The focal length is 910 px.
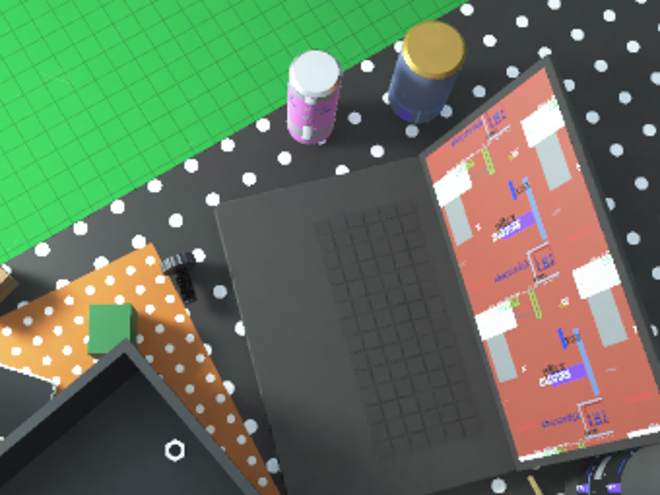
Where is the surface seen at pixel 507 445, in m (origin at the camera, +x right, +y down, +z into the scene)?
(0.184, 0.206, 0.949)

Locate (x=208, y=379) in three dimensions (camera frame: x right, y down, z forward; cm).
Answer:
(-12.8, 14.1, 95.8)

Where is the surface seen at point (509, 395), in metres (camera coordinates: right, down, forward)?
(0.184, 0.152, 0.941)

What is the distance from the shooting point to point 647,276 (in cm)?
102.0

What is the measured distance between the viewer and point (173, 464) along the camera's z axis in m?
0.930

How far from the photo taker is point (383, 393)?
95.4cm

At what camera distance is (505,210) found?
0.917 meters

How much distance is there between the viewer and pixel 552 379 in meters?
0.886

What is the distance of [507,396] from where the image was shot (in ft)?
3.095

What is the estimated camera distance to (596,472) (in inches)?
34.32

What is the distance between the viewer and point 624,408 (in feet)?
2.670

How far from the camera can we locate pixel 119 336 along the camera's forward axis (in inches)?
36.09
